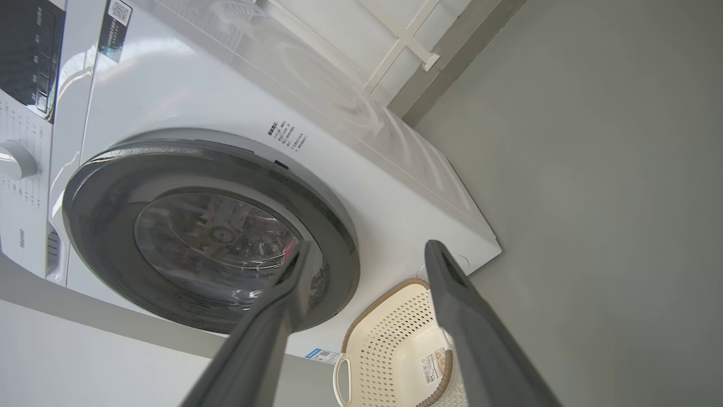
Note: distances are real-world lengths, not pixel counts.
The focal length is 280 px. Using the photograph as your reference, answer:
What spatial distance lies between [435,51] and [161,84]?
1.231 meters

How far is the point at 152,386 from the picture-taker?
1.582 meters

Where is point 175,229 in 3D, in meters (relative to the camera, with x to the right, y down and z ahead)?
(-0.360, 0.005, 0.535)

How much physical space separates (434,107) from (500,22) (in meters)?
0.362

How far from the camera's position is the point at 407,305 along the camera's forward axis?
637 millimetres

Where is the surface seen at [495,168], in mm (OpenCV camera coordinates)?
(359, -157, 728)

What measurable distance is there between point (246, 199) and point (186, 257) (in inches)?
11.08

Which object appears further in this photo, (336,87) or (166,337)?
(166,337)

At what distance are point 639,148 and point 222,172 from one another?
683 mm

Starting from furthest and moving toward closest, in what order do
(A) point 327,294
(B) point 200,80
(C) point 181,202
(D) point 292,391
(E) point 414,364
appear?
(D) point 292,391
(E) point 414,364
(A) point 327,294
(C) point 181,202
(B) point 200,80

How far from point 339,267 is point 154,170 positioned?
1.029 ft

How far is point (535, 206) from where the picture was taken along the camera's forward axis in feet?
1.909

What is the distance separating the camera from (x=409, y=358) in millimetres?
683

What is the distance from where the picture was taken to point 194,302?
24.05 inches

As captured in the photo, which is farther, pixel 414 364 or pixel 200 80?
pixel 414 364

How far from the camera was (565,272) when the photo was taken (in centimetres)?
47.8

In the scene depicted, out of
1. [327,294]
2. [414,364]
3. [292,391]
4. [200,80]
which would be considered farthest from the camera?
[292,391]

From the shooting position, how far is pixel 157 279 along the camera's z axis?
55.4 centimetres

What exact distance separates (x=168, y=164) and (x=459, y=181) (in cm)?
68.9

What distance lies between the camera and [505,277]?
1.874 feet

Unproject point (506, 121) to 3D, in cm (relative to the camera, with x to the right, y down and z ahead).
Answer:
(41.6, -30.1, 77.3)

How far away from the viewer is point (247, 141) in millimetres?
383

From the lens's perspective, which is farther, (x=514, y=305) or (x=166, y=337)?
(x=166, y=337)
